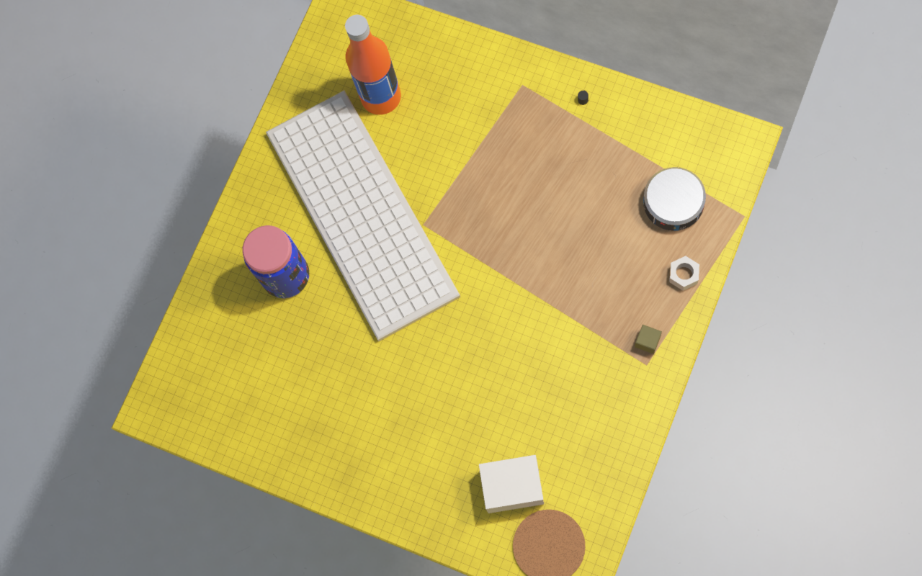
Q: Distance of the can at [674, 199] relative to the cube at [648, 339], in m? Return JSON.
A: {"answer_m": 0.20}
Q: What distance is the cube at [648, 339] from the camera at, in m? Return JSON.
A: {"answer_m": 1.92}
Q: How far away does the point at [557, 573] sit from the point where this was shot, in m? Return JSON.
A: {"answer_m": 1.87}
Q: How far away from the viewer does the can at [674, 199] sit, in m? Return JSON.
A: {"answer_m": 1.97}
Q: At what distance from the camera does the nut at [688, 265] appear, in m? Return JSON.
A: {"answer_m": 1.96}
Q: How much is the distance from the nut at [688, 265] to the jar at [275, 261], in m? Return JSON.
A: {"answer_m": 0.57}
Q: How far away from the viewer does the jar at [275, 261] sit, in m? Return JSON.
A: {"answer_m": 1.89}
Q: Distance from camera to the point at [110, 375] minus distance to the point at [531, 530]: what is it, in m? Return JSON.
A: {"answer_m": 0.95}
